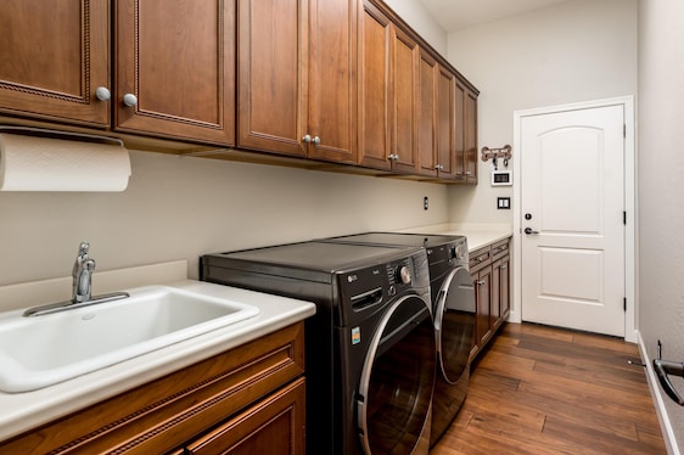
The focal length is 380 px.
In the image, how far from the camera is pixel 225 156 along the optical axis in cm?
160

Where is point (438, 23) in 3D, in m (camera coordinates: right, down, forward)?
(0.95, -2.01, 3.82)

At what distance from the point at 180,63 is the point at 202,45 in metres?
0.11

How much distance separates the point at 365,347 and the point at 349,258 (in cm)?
35

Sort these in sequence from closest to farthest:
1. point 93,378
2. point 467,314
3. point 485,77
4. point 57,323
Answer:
point 93,378
point 57,323
point 467,314
point 485,77

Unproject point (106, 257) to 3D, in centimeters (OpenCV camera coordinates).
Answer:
(-78, 10, 128)

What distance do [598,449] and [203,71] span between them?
2294 mm

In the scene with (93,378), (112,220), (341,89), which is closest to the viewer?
(93,378)

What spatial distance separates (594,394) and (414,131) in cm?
193

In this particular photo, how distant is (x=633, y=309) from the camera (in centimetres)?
316

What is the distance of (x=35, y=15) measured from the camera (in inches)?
33.1

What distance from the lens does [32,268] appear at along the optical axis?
1121 millimetres

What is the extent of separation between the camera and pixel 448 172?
118 inches

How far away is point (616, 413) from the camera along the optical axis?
209 cm

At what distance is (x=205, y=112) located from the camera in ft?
3.92

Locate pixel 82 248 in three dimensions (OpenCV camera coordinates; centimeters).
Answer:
(-73, 6, 108)

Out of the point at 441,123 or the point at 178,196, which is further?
the point at 441,123

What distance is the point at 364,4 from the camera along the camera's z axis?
75.4 inches

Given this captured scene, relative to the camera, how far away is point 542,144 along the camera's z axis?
3.51 meters

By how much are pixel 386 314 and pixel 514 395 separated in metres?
1.51

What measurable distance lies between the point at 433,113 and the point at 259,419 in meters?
2.34

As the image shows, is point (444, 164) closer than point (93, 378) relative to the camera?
No

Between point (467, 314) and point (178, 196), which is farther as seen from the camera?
point (467, 314)
